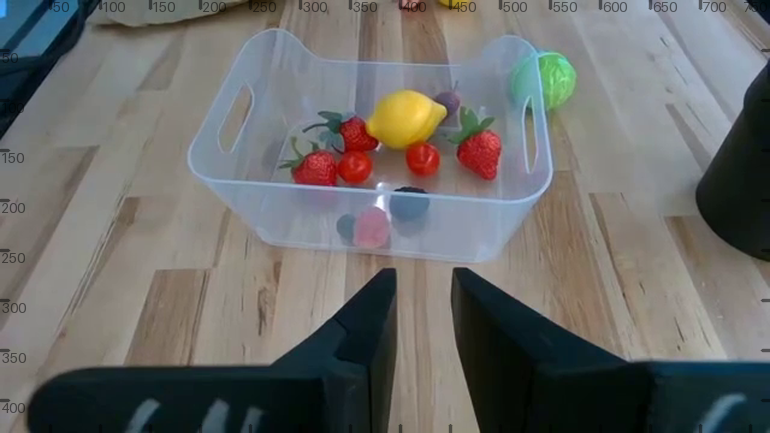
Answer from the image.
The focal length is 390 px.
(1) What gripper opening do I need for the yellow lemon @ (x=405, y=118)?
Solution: around 0.046m
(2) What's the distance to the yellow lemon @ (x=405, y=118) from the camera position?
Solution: around 0.276m
